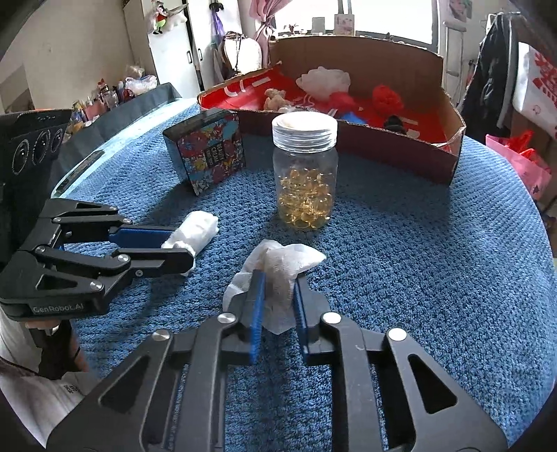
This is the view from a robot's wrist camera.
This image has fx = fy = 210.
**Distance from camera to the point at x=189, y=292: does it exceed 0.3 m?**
No.

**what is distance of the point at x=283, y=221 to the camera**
0.18 m.

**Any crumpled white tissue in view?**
Yes.

